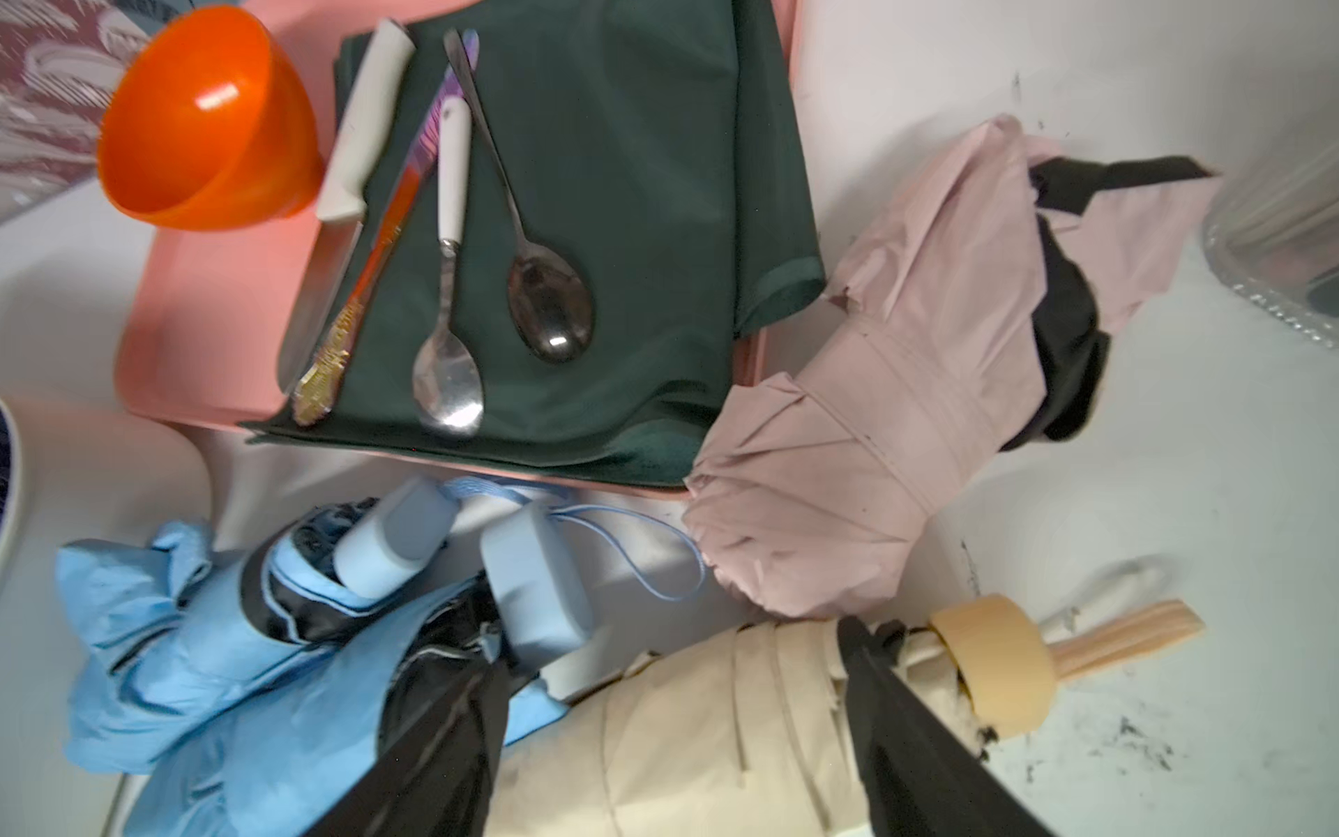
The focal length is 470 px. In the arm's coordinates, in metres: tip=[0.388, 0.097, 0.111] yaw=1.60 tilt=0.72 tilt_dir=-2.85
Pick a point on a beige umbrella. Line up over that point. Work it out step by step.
Beige umbrella: pixel (690, 725)
Going straight down, the gripper lands at: (715, 624)
Offset right in the picture ≈ -0.006 m
Offset up in the picture ≈ -0.023 m
Picture right, in the arm's axes = (cos(yaw), sin(yaw)) = (cos(1.60), sin(1.60)) = (-0.029, 1.000)
Picture up, in the arm's axes = (-sin(yaw), cos(yaw)) = (-1.000, -0.029)
Move = offset right × picture right + offset up × picture up = -0.006 × (-0.029, 1.000) + (-0.023) × (-1.000, -0.029) = (0.023, -0.005) m
Target = tip + move = (0.388, 0.097) + (0.023, -0.005) = (0.411, 0.092) m
Length of the move = √(0.023² + (-0.005)²) = 0.024 m
Lined up before the move (within 0.02 m)? 0.024 ≥ 0.02, so no
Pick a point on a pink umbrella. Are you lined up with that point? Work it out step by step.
Pink umbrella: pixel (869, 434)
Going straight down, the gripper lands at: (715, 624)
Offset right in the picture ≈ 0.049 m
Offset up in the picture ≈ 0.054 m
Picture right, in the arm's axes = (cos(yaw), sin(yaw)) = (cos(1.60), sin(1.60)) = (-0.029, 1.000)
Picture up, in the arm's axes = (-sin(yaw), cos(yaw)) = (-1.000, -0.029)
Move = offset right × picture right + offset up × picture up = 0.049 × (-0.029, 1.000) + 0.054 × (-1.000, -0.029) = (-0.055, 0.047) m
Target = tip + move = (0.388, 0.097) + (-0.055, 0.047) = (0.333, 0.144) m
Length of the move = √((-0.055)² + 0.047²) = 0.072 m
Lined up (within 0.02 m)? 0.072 ≥ 0.02, so no
